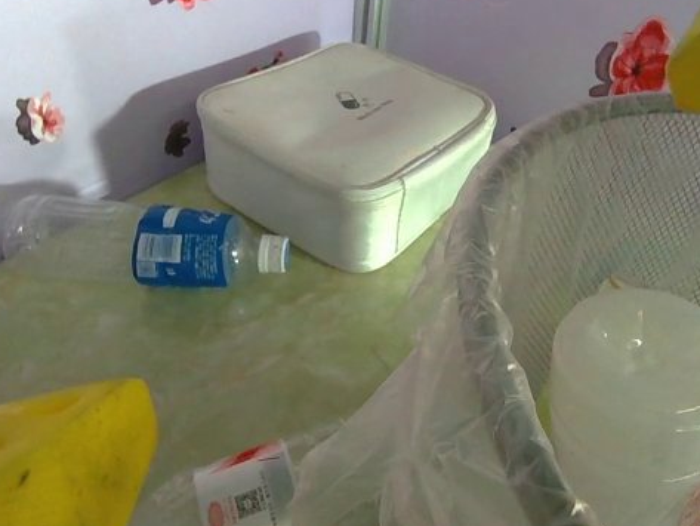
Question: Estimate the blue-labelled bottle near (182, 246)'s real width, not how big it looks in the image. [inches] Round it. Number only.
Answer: 2

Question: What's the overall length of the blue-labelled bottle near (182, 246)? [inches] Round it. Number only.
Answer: 8

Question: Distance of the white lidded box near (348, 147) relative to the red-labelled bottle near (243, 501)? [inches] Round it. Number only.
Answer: 12

